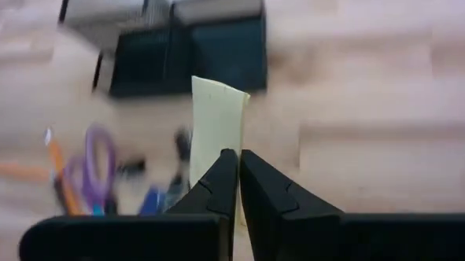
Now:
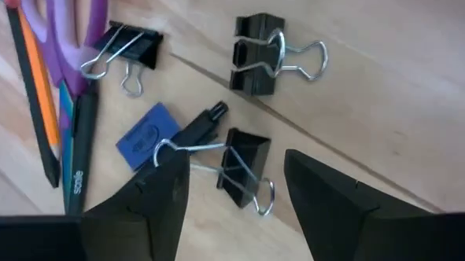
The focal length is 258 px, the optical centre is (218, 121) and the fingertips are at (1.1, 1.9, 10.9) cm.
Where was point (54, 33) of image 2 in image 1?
[88, 179]
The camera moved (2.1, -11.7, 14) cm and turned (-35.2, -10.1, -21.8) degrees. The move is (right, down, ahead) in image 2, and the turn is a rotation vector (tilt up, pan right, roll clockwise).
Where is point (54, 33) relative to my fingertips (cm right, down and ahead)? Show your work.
In image 1: (88, 179)
Lens distortion: small
Without the rotation = (88, 179) rotated by (35.2, 10.1, 21.8) degrees = (149, -29)
Disparity in x = 149 - 54 = 95 px
Pixels from centre = 149 - 218 = -69 px
Depth = (focal length * move right - pixels from centre * move ahead) / disparity = (258 * 2.1 - (-69) * 14) / 95 = (541.8 - (-966)) / 95 = 1507.8 / 95 = 15.9 cm
Right of the camera = (x - centre x) * depth / focal length = (54 - 218) * 15.9 / 258 = -10.1 cm
Down from the camera = (y - centre y) * depth / focal length = (33 - 121) * 15.9 / 258 = -5.4 cm
From the fingertips = (right, down, depth) - fingertips = (-10.1, -5.4, 15.9) - (1.1, 1.9, 10.9) = (-11.2, -7.3, 5.0) cm
Between the fingers? no
